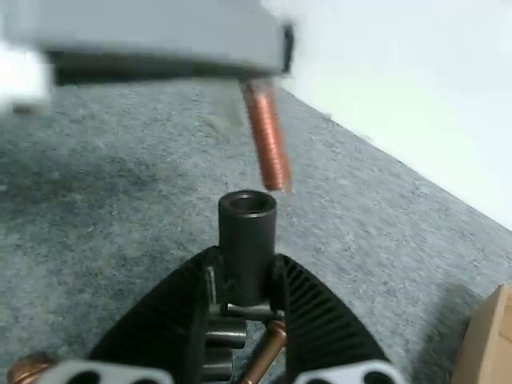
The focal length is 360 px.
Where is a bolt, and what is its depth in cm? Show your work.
Location: (264, 348)
Opposite edges: (254, 350), (273, 360)
Size in the image = sqrt((273 - 254)^2 + (360 - 350)^2) = 21 px
Actual size: about 1.2 cm
Depth = focal length * actual size / size in the image = 360 * 1.2 / 21 = 20.6 cm
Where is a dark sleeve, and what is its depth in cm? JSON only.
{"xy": [246, 232], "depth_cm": 11.6}
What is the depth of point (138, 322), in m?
0.086
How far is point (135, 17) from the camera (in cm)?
6.3
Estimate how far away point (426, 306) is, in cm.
28.9
